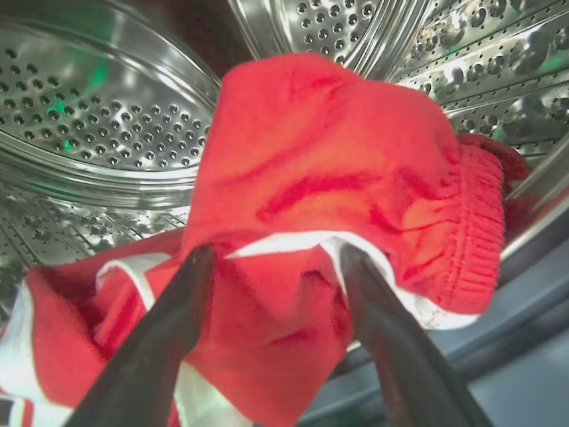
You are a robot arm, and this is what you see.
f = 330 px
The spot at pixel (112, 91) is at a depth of 29.3cm.
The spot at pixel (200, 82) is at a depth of 31.2cm.
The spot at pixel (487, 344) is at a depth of 11.9cm.
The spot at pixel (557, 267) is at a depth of 10.6cm.
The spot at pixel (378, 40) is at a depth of 29.2cm.
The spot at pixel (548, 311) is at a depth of 10.7cm.
